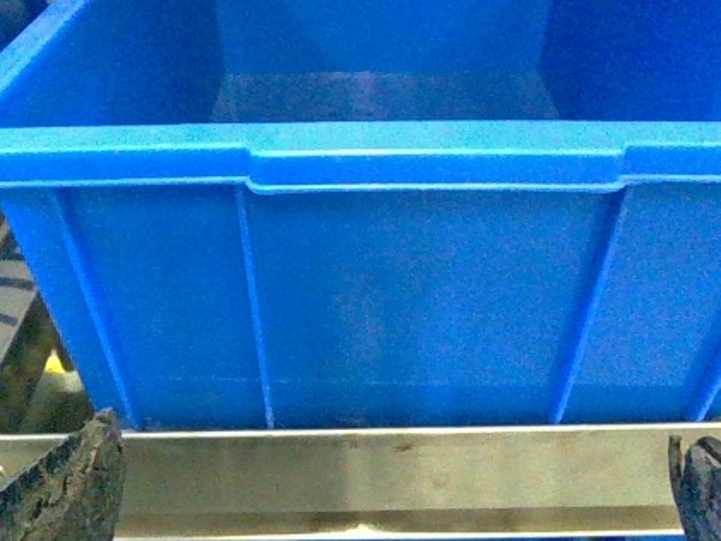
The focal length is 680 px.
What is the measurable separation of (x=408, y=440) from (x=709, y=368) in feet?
0.45

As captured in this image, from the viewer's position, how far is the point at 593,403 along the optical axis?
31.3 centimetres

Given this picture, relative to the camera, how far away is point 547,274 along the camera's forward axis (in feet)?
0.86

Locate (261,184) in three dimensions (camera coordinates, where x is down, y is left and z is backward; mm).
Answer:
(-28, 32, -220)

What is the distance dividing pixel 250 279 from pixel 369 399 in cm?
9.1

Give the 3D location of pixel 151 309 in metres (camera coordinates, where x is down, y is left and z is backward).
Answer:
(0.016, 0.084, -0.273)

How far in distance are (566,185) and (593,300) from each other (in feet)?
0.20

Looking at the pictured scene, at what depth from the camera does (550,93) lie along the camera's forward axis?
0.63 meters

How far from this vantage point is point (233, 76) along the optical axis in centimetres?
66.9

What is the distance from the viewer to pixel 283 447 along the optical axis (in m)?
0.29

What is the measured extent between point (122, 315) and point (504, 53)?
0.50 meters

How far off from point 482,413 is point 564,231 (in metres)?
0.11

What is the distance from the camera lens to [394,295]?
268 mm

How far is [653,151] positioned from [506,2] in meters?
0.47

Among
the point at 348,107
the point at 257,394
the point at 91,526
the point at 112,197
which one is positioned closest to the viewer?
the point at 91,526

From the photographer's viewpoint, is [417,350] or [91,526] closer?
[91,526]

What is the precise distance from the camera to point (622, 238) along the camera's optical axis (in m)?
0.25

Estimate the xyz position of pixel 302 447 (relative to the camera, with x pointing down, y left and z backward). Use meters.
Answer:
(0.076, 0.025, -0.290)

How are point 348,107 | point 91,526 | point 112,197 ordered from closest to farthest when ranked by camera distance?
1. point 91,526
2. point 112,197
3. point 348,107

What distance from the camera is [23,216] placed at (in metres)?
0.24

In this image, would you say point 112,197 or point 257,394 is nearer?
point 112,197

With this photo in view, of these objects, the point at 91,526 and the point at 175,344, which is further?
the point at 175,344

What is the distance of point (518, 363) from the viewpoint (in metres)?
0.30
